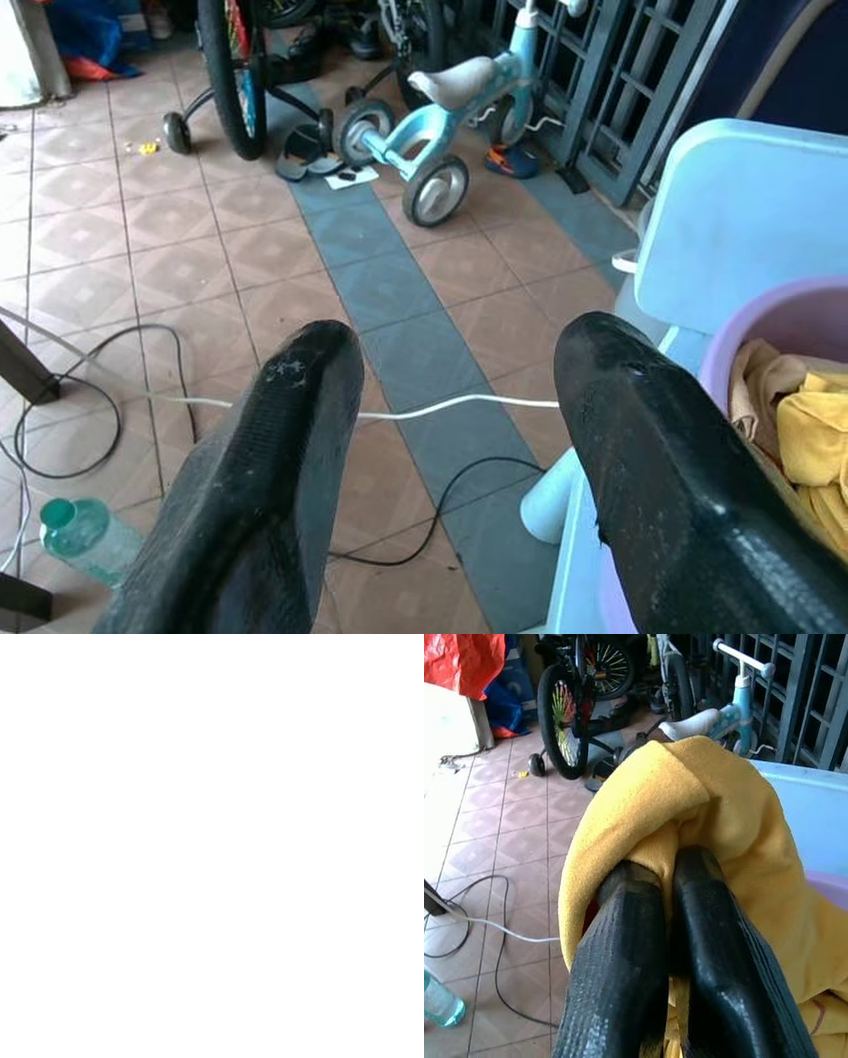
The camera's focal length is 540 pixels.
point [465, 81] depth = 119.2 cm.
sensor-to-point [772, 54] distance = 121.3 cm.
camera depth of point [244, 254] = 114.6 cm.
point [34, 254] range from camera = 110.1 cm.
